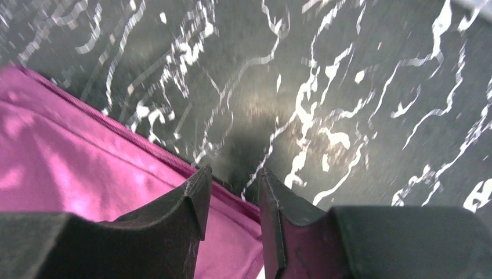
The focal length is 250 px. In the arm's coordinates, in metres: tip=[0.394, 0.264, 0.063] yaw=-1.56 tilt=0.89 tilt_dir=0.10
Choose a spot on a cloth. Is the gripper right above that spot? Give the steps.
Cloth: at (82, 168)
Spot straight below the gripper: (241, 165)
Gap right in the image ≈ -0.127 m
Gap up in the image ≈ -0.003 m
Image right, in the arm's axes = (cos(yaw), sin(yaw)) = (cos(-1.56), sin(-1.56)) = (0.011, -1.000)
Image up, in the arm's axes = (-sin(yaw), cos(yaw)) = (1.000, 0.011)
Move = gap right × image right + gap up × image up = -0.127 × (0.011, -1.000) + (-0.003) × (1.000, 0.011) = (-0.004, 0.127) m
Goal = tip + move = (0.394, 0.264) + (-0.004, 0.127) = (0.390, 0.391) m
Distance to move = √((-0.004)² + 0.127²) = 0.127 m
Lined up (within 0.02 m)? 0.127 ≥ 0.02, so no
